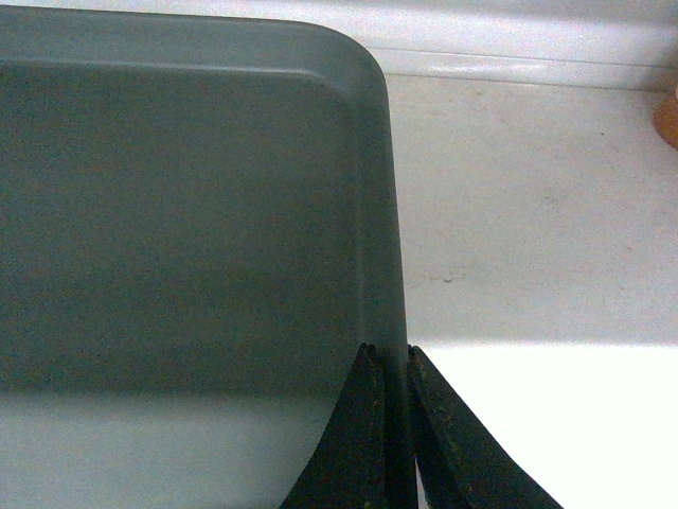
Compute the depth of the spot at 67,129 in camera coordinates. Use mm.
139mm.
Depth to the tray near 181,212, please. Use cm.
12.4cm.
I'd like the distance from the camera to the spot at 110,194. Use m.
0.126m.
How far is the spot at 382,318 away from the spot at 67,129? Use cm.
12.2cm.
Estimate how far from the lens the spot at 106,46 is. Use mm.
154mm.
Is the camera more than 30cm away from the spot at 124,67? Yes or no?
No.
